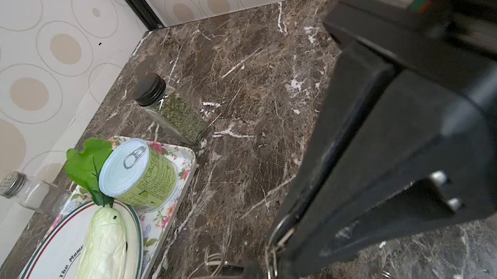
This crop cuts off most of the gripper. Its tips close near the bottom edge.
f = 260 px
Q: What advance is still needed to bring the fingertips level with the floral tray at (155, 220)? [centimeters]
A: 19.1 cm
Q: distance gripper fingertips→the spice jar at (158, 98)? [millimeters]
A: 283 mm
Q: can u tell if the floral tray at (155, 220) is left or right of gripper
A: left
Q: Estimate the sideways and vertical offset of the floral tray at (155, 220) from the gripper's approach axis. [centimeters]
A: 15.1 cm to the left / 16.9 cm down
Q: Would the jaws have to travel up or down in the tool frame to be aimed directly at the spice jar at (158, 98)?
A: down
